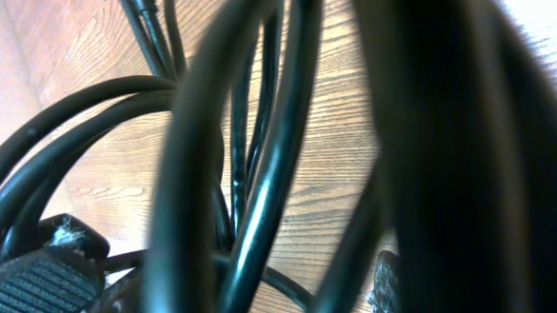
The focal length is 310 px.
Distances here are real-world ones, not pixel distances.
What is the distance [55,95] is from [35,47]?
0.124 metres

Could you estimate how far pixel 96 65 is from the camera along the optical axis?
0.523m

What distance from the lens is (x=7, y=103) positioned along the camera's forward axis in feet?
2.554

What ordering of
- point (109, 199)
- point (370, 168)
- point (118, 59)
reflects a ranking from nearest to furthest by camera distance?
1. point (370, 168)
2. point (118, 59)
3. point (109, 199)

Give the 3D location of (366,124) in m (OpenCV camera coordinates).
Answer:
(0.068, -0.025, 0.236)

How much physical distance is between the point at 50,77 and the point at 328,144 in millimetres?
724

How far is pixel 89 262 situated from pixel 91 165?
2.280 feet

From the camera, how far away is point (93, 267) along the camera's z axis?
0.067m

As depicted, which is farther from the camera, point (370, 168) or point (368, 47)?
point (370, 168)

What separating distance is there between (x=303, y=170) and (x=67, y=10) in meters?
0.546

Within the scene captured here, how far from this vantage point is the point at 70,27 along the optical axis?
0.554 metres

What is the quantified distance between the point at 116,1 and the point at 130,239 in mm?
436

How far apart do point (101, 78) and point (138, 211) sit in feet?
0.787

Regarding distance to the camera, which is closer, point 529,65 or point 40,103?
point 529,65

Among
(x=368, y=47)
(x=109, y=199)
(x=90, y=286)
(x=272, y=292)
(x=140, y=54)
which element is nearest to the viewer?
(x=90, y=286)

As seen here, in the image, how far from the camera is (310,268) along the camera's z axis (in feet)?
1.036

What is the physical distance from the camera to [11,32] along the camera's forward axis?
795mm

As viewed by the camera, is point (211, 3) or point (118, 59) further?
point (118, 59)

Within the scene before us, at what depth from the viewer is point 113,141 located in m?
0.554

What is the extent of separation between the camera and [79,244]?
67 millimetres

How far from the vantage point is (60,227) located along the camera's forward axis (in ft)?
0.227

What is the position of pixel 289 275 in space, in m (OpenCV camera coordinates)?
(0.013, 0.130, 0.340)

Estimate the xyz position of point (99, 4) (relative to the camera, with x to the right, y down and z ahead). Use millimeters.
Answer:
(-270, -230, 464)
